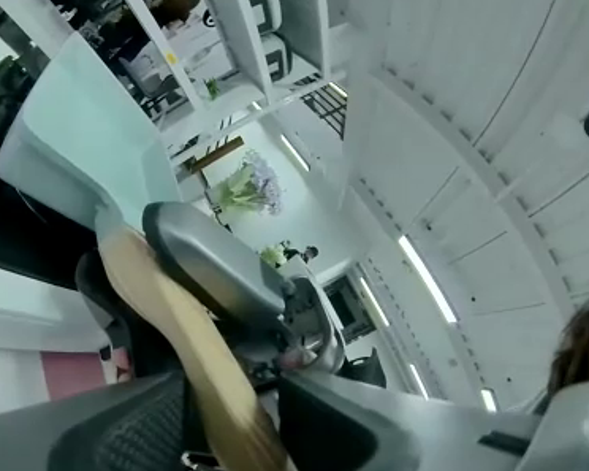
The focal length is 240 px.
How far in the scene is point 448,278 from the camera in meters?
3.149

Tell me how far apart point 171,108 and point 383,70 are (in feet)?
7.222

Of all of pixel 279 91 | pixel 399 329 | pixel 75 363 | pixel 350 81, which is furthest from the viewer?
pixel 399 329

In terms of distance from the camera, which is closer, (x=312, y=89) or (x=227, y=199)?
(x=227, y=199)

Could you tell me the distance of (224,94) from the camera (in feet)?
5.328

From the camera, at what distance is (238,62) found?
5.079 feet

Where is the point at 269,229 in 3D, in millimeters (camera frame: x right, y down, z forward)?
(-526, -142, 5218)

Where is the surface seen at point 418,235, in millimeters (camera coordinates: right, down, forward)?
(1787, -20, 3415)

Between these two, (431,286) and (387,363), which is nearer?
(431,286)

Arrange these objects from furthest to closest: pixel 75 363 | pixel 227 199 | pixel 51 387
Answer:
1. pixel 227 199
2. pixel 75 363
3. pixel 51 387

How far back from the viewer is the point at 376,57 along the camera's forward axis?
7.386 ft

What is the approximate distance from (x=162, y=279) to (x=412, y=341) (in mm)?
5812

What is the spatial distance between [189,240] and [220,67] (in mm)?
4880

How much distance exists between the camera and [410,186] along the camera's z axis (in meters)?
3.098

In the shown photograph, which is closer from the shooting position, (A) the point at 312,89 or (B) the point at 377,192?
(A) the point at 312,89

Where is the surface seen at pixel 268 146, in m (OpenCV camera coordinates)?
(-0.570, -2.136, 5.619)

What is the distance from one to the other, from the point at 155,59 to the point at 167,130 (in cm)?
275.2

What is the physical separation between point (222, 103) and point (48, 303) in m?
1.943

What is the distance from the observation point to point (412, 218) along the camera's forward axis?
11.143 ft

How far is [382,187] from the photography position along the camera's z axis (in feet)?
12.313

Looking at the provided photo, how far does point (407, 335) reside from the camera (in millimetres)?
4838

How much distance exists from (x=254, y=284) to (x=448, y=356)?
499.7 centimetres

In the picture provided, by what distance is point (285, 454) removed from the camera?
0.074 meters
